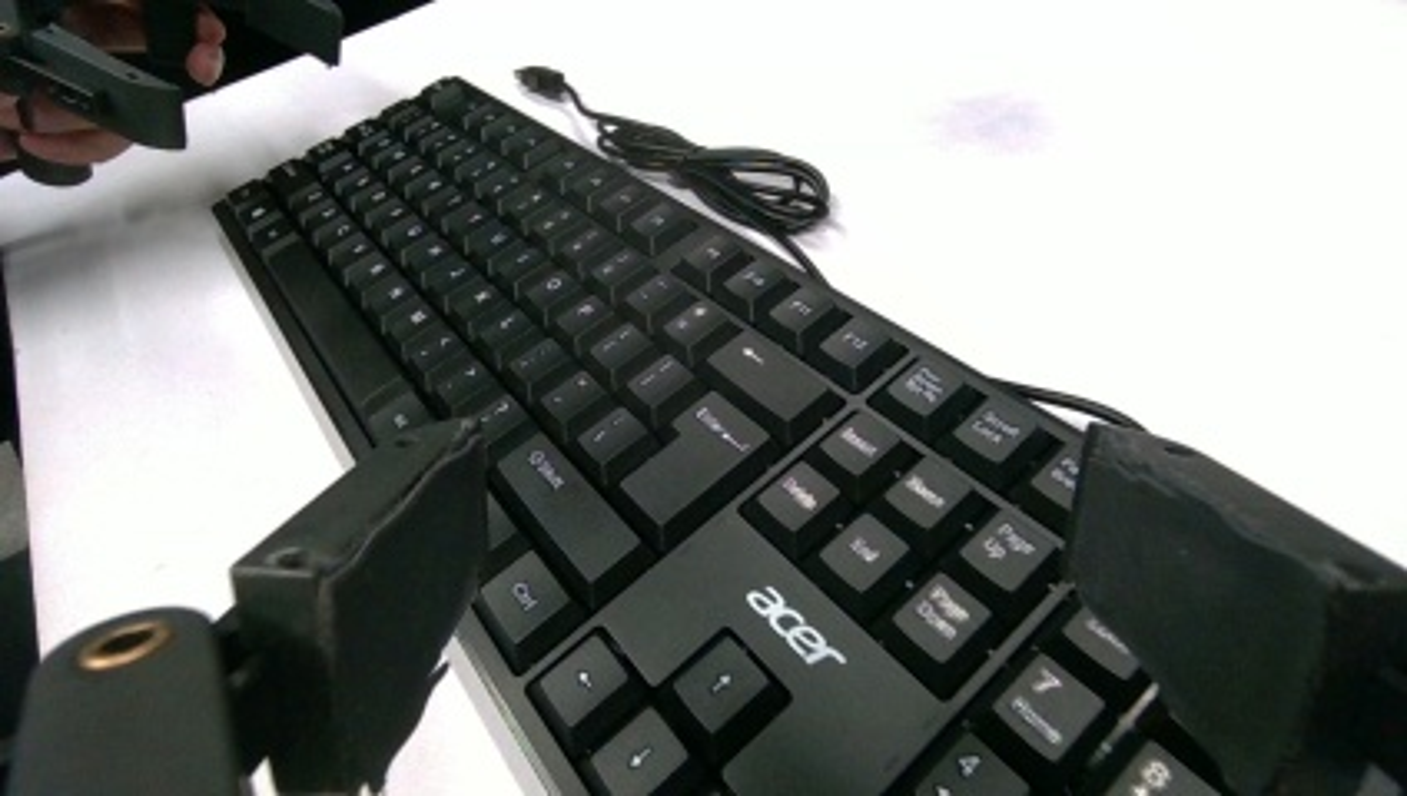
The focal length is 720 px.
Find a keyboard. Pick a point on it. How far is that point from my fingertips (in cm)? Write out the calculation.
Where the fingertips would meet: at (759, 440), depth: about 11.2 cm
Keyboard: at (778, 618), depth: about 14.3 cm
Ahead = object depth - fingertip depth = 14.3 - 11.2 = 3.1 cm
Right of the fingertips: about 0.6 cm
Down from the fingertips: about 3.7 cm
Distance = sqrt(ahead^2 + right^2 + down^2) = sqrt(3.1^2 + 0.6^2 + 3.7^2) = 4.9 cm
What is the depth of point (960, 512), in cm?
14.6
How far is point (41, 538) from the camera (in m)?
0.218
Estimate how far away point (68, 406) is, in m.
0.261
